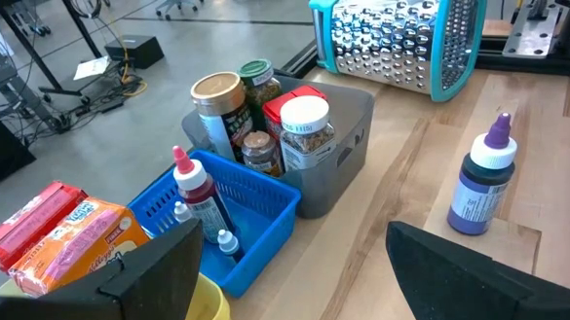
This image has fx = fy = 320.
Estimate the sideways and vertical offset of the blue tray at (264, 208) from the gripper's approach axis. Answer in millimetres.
14 millimetres to the left / 95 millimetres down
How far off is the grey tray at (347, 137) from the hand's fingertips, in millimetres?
223 millimetres
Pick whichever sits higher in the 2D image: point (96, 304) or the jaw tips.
the jaw tips
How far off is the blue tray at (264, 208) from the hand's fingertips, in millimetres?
238 millimetres
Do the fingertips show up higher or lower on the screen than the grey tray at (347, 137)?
lower
